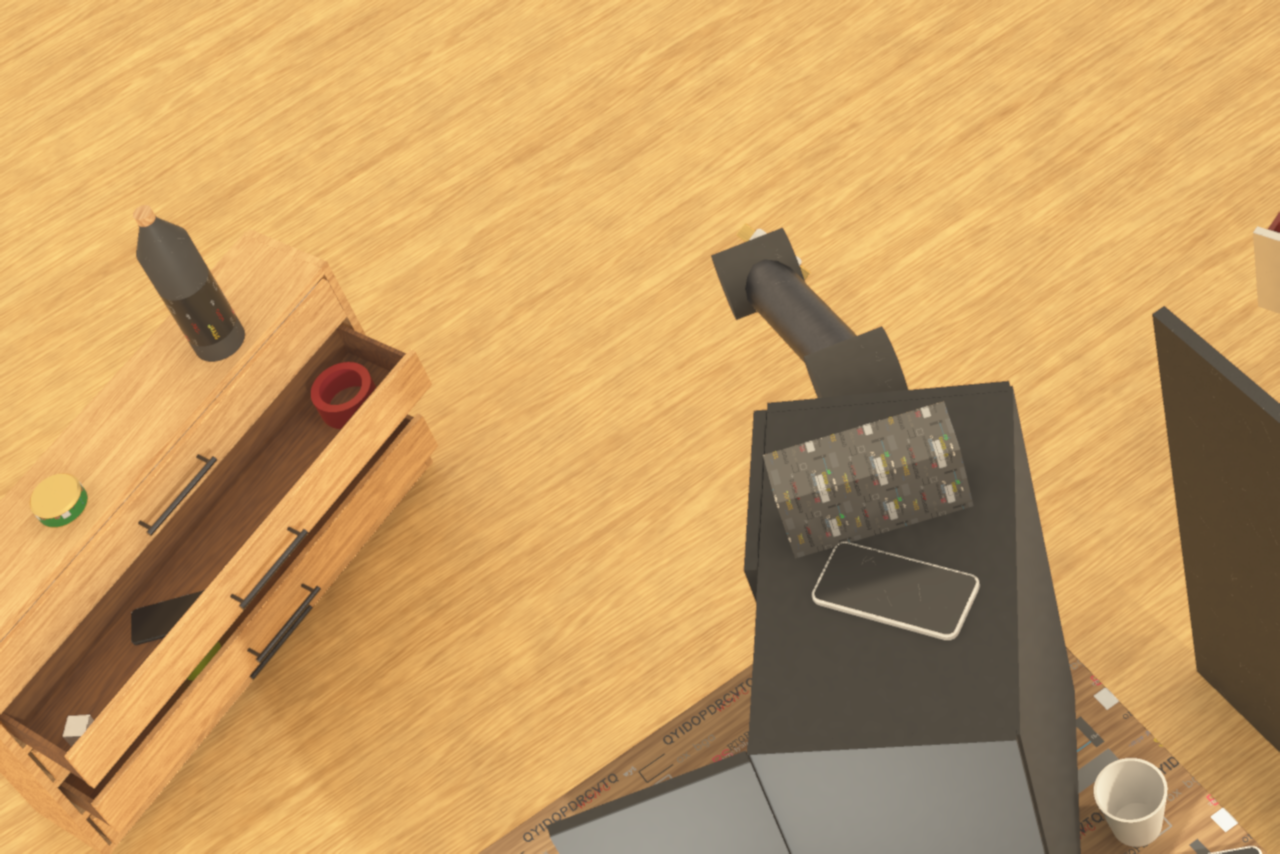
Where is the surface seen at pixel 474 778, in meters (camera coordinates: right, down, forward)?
(-0.271, 0.575, 3.880)

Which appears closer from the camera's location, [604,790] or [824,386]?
[824,386]

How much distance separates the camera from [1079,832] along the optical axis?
272.4cm

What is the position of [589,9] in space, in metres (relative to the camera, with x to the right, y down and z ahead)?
(-0.106, -0.873, 4.963)

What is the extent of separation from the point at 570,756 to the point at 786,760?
168.7 cm

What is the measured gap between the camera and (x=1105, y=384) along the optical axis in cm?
404.7

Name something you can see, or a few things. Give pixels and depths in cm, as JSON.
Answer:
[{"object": "cup", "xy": [1132, 800], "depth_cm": 273.1}, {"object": "phone", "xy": [896, 590], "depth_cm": 226.6}]

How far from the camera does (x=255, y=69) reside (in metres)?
5.114

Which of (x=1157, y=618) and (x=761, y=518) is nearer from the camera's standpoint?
(x=761, y=518)

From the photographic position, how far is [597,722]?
388.7 cm

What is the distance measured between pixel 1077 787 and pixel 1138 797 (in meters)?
0.071

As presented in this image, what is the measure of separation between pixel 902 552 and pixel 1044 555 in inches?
13.40

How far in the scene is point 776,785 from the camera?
224.7 cm

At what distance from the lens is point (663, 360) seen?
432.6cm

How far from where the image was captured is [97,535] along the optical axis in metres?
3.671

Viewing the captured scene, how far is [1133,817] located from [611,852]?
759 mm

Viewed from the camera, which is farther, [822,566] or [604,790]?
[604,790]

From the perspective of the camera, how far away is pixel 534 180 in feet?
15.399
